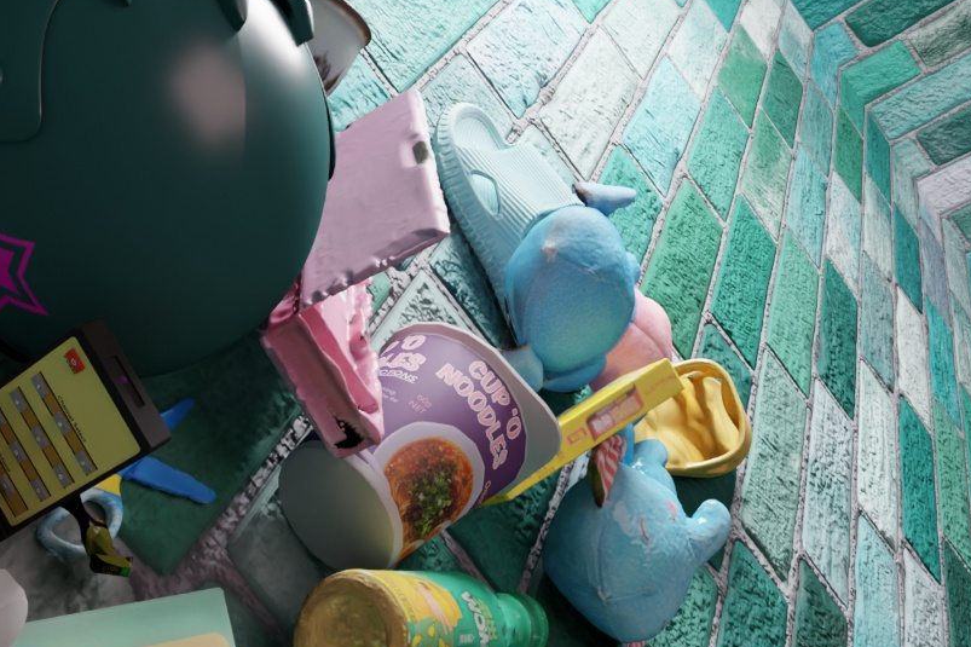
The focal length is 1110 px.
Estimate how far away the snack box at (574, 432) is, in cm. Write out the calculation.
Edge pixels: (482, 503), (678, 378)
Actual span ≈ 15.8 cm
Span in the image = √((678 - 482)² + (503 - 378)²) = 232 px
Distance from the camera = focal length · actual span / span in the image = 1110 · 15.8 / 232 = 75.6 cm
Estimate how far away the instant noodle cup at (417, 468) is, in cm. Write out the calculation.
Edge pixels: (292, 529), (513, 366)
Actual span ≈ 16.0 cm
Span in the image = √((513 - 292)² + (529 - 366)²) = 275 px
Distance from the camera = focal length · actual span / span in the image = 1110 · 16.0 / 275 = 64.6 cm
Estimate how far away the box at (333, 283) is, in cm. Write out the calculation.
Edge pixels: (419, 92), (312, 420)
Actual span ≈ 20.0 cm
Span in the image = √((419 - 312)² + (420 - 92)²) = 345 px
Distance from the camera = focal length · actual span / span in the image = 1110 · 20.0 / 345 = 64.3 cm
